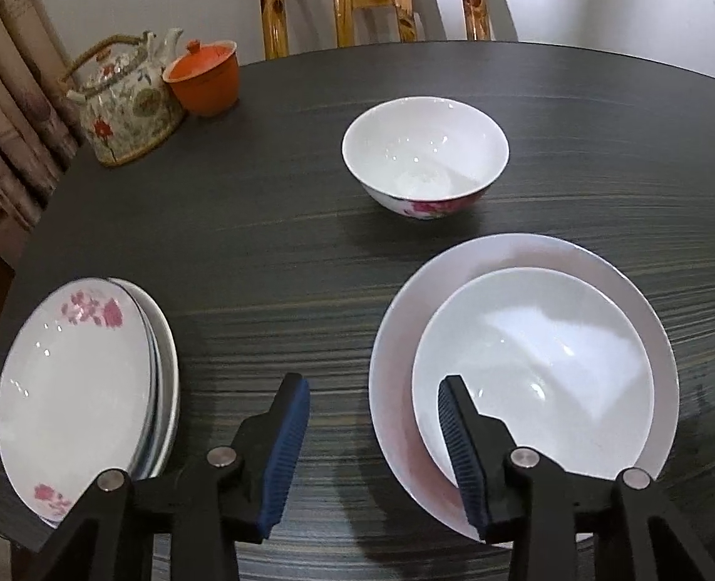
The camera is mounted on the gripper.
- d_depth(the flowered teapot at [128, 104], pixel [163, 365]): 13 cm
- distance camera to the plain white bowl at [529, 380]: 16 cm
- Distance (the dark striped table at [285, 255], the plain white bowl at [529, 380]): 18 cm
- lens-to-wider bowl at [397, 337] distance: 17 cm
- viewer distance to the orange lidded cup at [204, 76]: 32 cm
- camera depth of pixel [641, 175]: 27 cm
- camera-nearest of the small white bowl at [426, 155] and pixel [327, 471]: pixel [327, 471]
